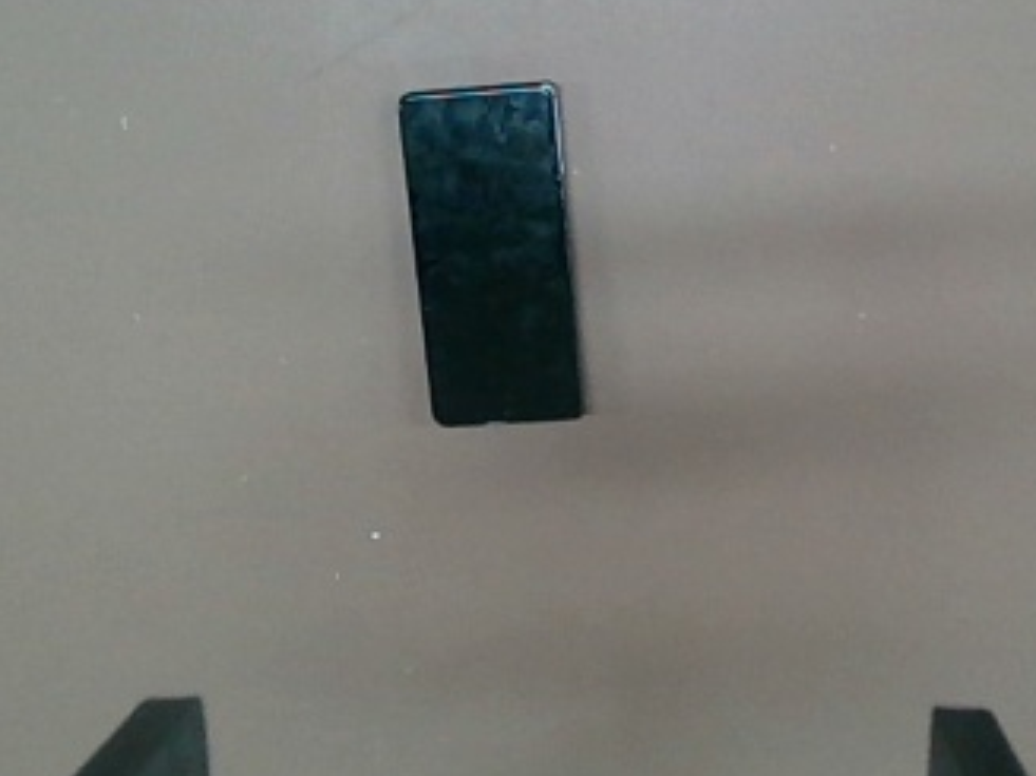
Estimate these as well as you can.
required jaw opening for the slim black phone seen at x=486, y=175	7.1 centimeters
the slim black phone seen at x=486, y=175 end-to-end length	15.6 centimeters
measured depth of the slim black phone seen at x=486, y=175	56.1 centimeters
